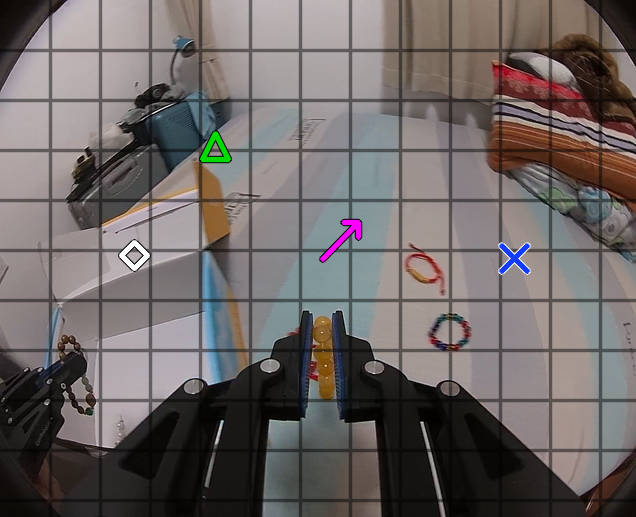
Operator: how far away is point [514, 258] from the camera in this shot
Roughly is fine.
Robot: Around 0.40 meters
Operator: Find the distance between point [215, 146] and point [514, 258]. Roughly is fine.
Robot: Around 1.08 meters
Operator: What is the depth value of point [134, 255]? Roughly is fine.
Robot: Around 0.45 meters
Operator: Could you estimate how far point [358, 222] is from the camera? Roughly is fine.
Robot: Around 0.50 meters
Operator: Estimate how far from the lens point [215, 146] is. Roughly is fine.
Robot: Around 0.87 meters
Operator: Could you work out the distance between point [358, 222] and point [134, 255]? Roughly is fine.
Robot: Around 0.53 meters
